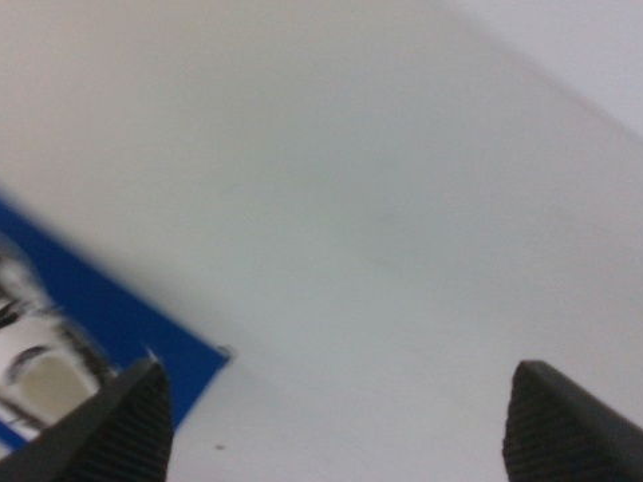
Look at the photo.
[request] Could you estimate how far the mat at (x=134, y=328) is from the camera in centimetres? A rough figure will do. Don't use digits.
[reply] Thirty-five centimetres
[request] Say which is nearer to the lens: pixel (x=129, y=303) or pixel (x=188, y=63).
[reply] Pixel (x=129, y=303)
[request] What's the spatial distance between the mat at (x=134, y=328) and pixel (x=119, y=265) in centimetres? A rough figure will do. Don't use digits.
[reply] Four centimetres
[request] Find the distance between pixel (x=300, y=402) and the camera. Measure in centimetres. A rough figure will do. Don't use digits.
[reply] Thirty-six centimetres
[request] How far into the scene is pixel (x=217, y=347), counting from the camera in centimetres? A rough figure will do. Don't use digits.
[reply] Thirty-six centimetres
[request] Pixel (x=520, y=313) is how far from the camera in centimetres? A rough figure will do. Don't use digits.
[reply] Forty centimetres
